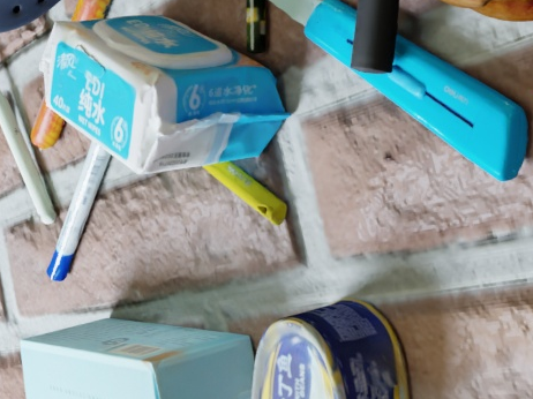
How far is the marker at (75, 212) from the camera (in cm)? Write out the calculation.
Opposite edges: (103, 147), (53, 281)
True span across the line of sight ≈ 10.5 cm
Span in pixels = √((103 - 53)² + (281 - 147)²) = 143 px
Focal length ≈ 1060 px
Depth = focal length · true span / span in pixels = 1060 · 10.5 / 143 = 77.8 cm
